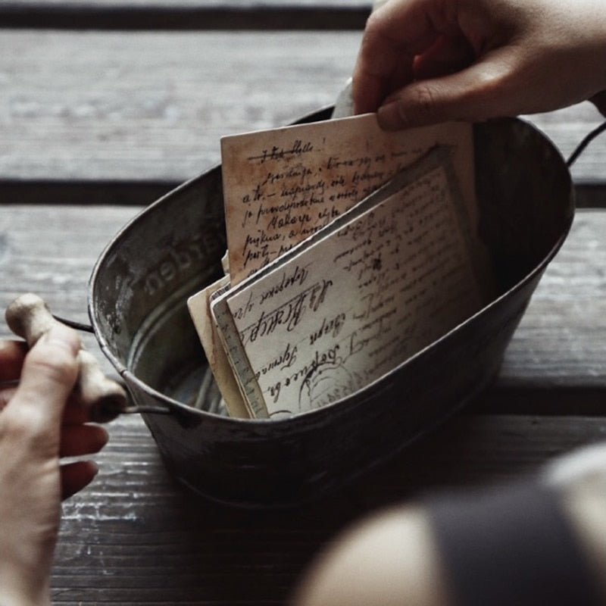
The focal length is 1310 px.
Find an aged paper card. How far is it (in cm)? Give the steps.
Pixel: (356, 294)
Endpoints: (240, 382), (467, 207)
Size in pixels = √((467 - 240)² + (382 - 207)²) = 287 px
Physical size ≈ 13.3 cm
Depth = focal length × physical size / size in pixels = 1310 × 13.3 / 287 = 60.7 cm
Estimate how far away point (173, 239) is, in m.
0.615
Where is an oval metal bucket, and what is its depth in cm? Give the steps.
Pixel: (357, 419)
Endpoints: (130, 392), (566, 233)
Size in pixels = √((566 - 130)² + (392 - 233)²) = 464 px
Physical size ≈ 21.0 cm
Depth = focal length × physical size / size in pixels = 1310 × 21.0 / 464 = 59.3 cm
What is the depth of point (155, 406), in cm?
52.8
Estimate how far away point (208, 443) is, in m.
0.540
